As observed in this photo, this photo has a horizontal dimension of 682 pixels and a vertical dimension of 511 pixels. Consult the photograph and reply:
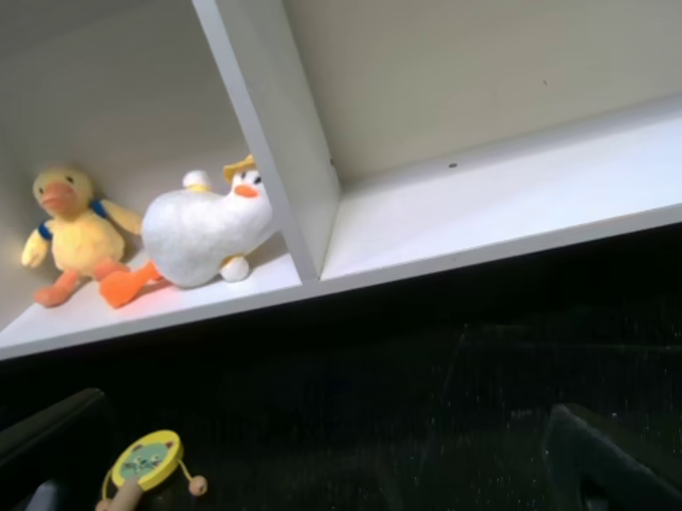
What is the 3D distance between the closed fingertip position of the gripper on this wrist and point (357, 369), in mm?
271

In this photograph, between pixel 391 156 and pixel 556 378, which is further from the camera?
pixel 391 156

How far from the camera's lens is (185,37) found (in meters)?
0.43

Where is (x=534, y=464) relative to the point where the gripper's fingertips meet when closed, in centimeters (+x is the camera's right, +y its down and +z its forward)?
(10.9, 8.7, 15.9)

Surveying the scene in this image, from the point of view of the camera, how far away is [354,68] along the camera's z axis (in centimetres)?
45.4

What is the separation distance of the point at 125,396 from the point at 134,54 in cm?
31.9

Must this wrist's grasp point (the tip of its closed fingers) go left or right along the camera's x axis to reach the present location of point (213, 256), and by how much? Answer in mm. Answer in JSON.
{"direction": "left", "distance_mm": 102}

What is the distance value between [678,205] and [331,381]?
26.1 centimetres

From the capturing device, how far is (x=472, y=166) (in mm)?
443

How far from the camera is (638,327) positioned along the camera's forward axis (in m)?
0.31

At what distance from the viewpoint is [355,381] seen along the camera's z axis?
1.155 ft

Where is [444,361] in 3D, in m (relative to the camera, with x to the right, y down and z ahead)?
(0.076, 0.078, 0.343)

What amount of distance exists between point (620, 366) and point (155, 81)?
45.9 centimetres

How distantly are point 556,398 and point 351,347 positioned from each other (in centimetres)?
15.9

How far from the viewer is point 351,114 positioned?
18.76 inches

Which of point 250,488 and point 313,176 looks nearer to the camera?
point 250,488

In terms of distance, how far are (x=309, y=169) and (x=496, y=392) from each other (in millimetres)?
225

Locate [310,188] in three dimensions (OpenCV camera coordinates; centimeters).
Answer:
(-2.5, -5.5, 38.3)

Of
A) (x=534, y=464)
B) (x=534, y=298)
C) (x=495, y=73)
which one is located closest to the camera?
(x=534, y=464)

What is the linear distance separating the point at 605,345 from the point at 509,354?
0.204 ft

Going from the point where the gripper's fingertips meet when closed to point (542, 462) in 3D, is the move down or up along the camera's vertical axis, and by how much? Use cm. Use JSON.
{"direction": "down", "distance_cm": 8.5}

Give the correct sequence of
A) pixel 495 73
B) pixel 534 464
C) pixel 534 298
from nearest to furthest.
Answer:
pixel 534 464, pixel 534 298, pixel 495 73

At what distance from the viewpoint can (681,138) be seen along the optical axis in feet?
1.19

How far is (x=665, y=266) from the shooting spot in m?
0.35

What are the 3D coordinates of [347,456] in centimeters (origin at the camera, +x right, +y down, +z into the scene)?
(0.4, 13.0, 29.8)

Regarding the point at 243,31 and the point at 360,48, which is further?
the point at 360,48

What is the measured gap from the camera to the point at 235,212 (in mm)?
372
